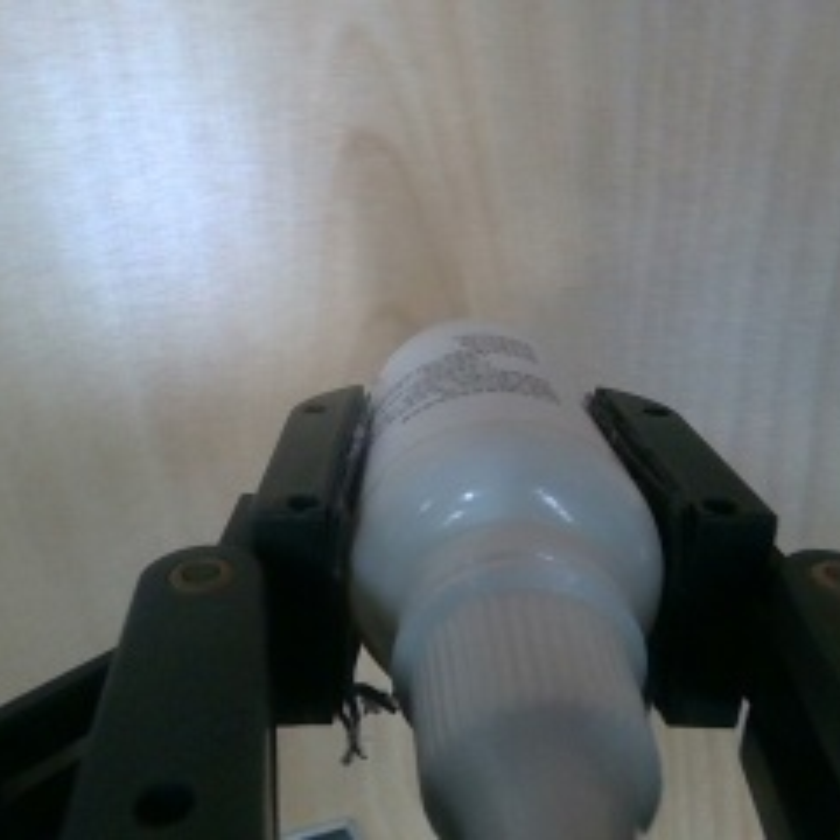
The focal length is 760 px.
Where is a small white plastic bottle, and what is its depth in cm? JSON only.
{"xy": [509, 544], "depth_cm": 7.0}
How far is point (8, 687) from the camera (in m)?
0.169
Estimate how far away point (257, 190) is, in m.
0.127
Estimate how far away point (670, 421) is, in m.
0.095
